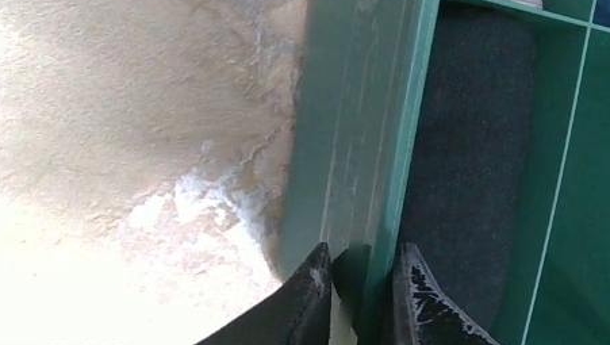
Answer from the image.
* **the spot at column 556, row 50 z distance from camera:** 6.2 in
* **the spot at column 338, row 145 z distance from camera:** 5.9 in
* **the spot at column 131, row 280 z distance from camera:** 7.4 in
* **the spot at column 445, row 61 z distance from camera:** 5.7 in
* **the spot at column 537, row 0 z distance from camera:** 6.2 in
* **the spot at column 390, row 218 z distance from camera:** 4.6 in
